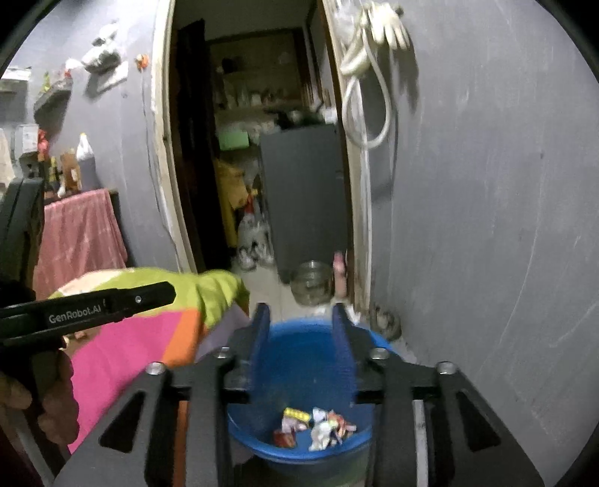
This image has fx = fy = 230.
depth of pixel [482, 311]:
15.3 inches
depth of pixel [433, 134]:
18.8 inches
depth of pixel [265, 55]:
60.6 inches
